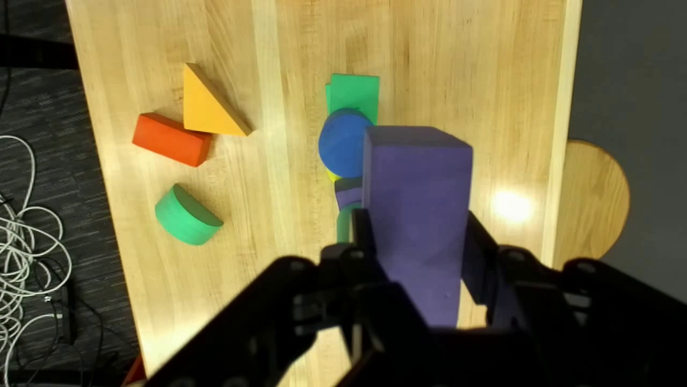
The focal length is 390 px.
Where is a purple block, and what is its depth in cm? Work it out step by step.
Location: (415, 187)
Opposite edges: (371, 223), (466, 228)
Span in pixels = √((466 − 371)² + (228 − 223)²) = 95 px
True span ≈ 3.7 cm
Depth = focal length × true span ÷ span in pixels = 390 × 3.7 ÷ 95 = 15.2 cm
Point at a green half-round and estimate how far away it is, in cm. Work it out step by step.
Location: (185, 217)
Opposite edges: (161, 198), (209, 239)
Span in pixels = √((209 − 161)² + (239 − 198)²) = 63 px
True span ≈ 7.6 cm
Depth = focal length × true span ÷ span in pixels = 390 × 7.6 ÷ 63 = 47.0 cm
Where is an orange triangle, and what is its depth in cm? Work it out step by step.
Location: (210, 107)
Opposite edges: (184, 128), (222, 94)
Span in pixels = √((222 − 184)² + (128 − 94)²) = 51 px
True span ≈ 5.7 cm
Depth = focal length × true span ÷ span in pixels = 390 × 5.7 ÷ 51 = 43.6 cm
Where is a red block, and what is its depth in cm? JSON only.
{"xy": [170, 140], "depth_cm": 45.2}
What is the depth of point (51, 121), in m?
1.244
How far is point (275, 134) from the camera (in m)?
0.497
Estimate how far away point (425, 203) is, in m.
0.153
